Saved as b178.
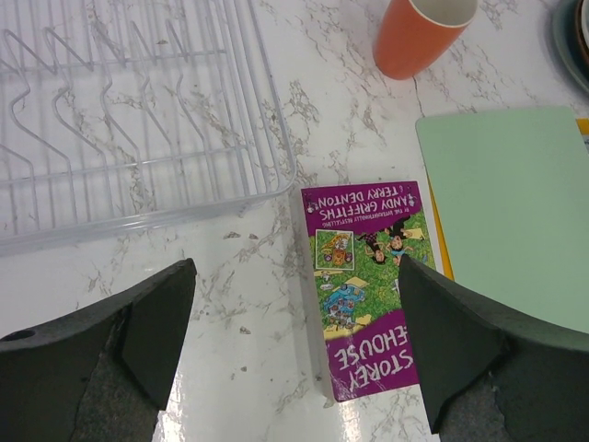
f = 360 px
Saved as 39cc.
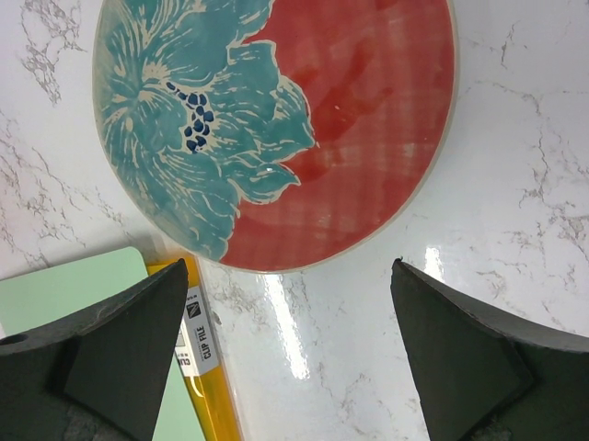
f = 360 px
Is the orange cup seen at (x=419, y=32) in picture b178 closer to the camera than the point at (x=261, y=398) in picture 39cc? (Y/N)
N.
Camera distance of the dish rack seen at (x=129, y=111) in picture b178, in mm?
About 364 millimetres.
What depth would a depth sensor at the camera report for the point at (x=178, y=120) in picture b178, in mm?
About 372 millimetres.
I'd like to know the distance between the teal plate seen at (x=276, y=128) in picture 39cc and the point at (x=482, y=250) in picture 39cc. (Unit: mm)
About 150 millimetres.
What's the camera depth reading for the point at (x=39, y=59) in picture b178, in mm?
About 355 millimetres.
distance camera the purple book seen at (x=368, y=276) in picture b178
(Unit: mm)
About 346 millimetres.
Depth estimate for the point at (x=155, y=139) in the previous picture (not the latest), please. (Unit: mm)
About 362 millimetres.
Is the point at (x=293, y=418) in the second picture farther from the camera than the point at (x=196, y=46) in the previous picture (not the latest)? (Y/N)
N.
